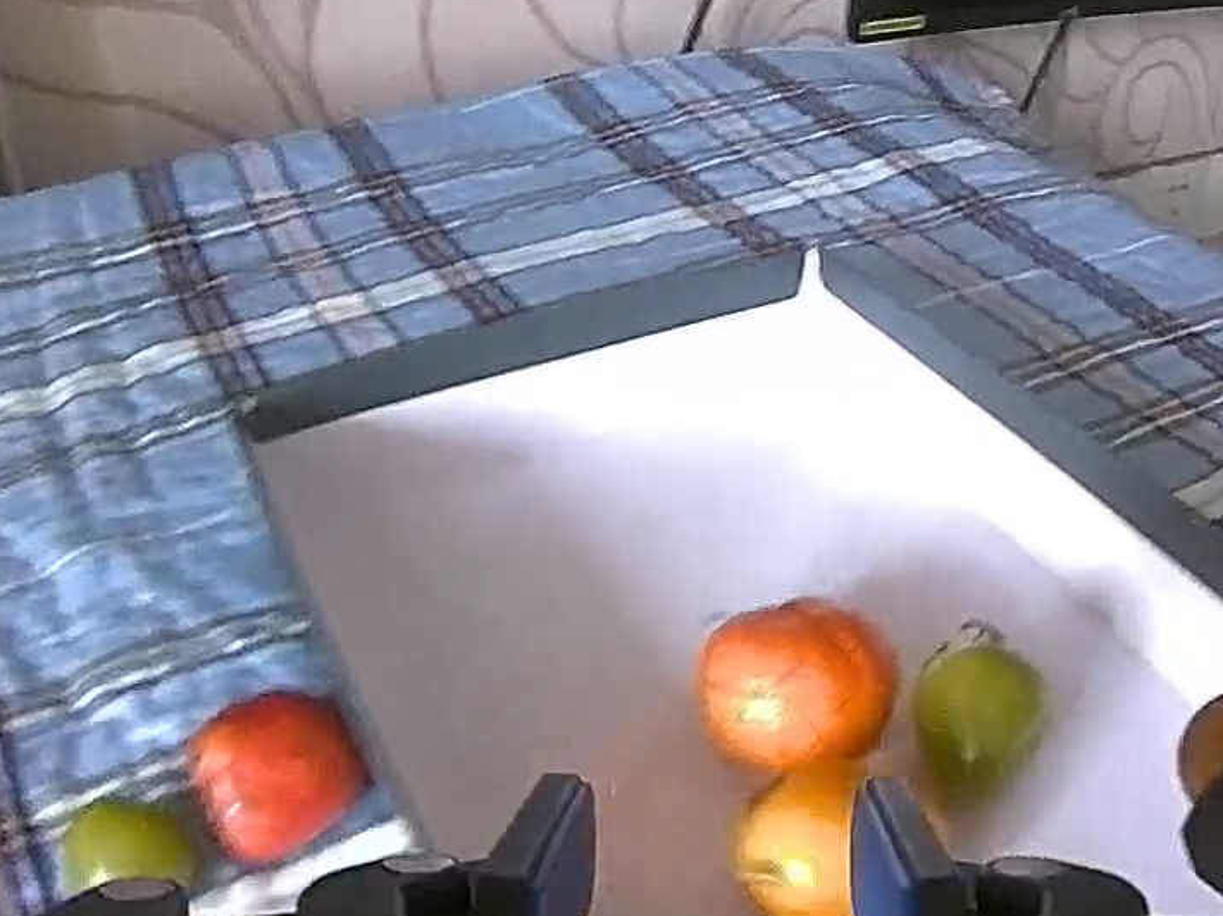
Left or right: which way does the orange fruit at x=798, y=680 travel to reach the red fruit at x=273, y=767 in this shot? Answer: Left
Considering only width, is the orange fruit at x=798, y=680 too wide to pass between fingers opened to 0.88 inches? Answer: Yes
